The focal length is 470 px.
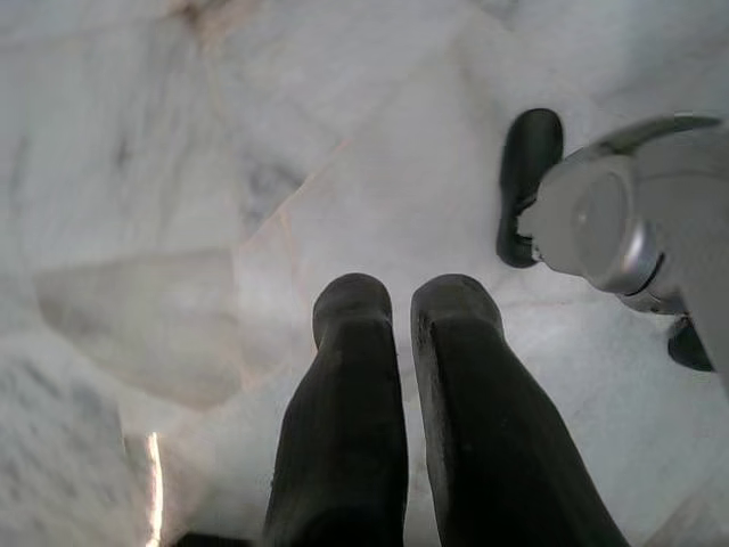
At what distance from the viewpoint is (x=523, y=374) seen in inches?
2.67

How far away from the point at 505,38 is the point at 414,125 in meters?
0.143

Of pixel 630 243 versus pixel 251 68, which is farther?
pixel 251 68

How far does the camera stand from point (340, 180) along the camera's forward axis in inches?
23.77

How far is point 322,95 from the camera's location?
581 millimetres

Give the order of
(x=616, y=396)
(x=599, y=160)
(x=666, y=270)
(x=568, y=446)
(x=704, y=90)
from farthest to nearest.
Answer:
(x=616, y=396)
(x=704, y=90)
(x=599, y=160)
(x=666, y=270)
(x=568, y=446)

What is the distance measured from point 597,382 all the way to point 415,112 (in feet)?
1.414

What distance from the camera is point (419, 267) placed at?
621 mm

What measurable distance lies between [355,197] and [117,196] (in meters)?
0.328

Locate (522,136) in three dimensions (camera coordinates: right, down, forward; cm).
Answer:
(18.4, -16.3, 54.7)

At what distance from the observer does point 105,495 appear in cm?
71.6

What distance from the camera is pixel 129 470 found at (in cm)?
70.4

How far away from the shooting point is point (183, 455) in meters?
0.684

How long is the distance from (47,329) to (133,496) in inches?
11.26

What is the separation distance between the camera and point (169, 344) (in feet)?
2.208

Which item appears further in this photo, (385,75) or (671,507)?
(671,507)

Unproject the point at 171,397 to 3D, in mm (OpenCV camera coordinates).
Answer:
(-291, 185, 688)

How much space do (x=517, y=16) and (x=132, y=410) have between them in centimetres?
74.7

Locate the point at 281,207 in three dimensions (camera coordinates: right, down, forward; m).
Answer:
(-0.110, -0.085, 0.601)

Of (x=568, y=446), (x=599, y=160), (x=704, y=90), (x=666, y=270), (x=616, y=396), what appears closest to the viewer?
(x=568, y=446)

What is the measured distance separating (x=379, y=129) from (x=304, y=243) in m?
0.181

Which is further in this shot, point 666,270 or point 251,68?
point 251,68

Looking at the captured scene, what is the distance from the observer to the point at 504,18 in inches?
21.08
